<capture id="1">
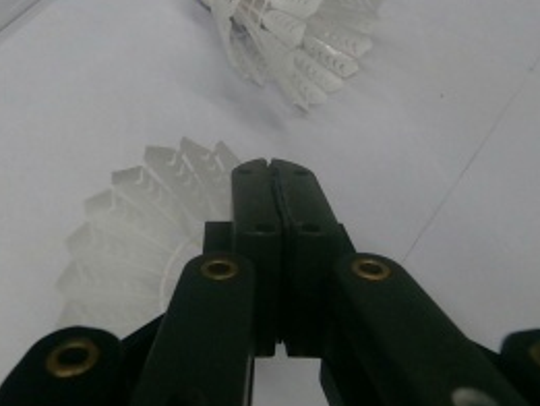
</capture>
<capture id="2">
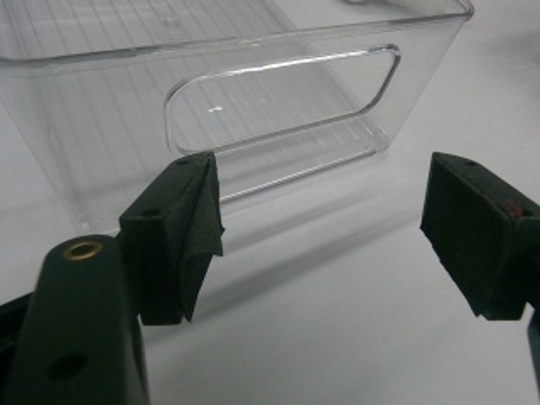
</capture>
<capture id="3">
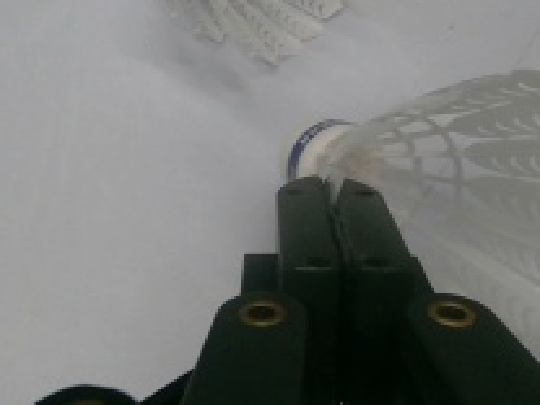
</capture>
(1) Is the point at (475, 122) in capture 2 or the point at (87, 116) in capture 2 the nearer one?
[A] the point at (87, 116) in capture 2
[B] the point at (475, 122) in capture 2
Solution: [A]
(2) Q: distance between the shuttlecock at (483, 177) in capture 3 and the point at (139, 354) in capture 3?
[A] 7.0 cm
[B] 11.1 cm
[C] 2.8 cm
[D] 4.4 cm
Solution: [B]
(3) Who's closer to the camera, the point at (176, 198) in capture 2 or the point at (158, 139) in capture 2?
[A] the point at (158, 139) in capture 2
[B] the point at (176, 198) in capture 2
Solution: [B]
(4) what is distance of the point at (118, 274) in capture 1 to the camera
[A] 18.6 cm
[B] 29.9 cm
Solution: [A]
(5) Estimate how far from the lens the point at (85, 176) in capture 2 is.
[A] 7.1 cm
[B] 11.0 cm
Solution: [B]
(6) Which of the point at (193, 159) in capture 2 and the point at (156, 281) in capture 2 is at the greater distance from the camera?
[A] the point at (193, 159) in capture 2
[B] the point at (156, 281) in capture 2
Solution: [A]
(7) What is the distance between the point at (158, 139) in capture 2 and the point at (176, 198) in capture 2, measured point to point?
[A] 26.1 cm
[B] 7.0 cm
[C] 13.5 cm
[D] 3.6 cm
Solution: [D]
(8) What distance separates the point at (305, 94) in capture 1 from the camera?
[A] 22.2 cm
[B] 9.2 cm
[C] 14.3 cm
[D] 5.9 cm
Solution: [A]
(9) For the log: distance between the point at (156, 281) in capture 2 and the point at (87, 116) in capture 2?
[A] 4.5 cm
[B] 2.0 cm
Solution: [A]
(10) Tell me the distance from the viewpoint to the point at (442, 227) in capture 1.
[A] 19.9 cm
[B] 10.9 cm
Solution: [A]
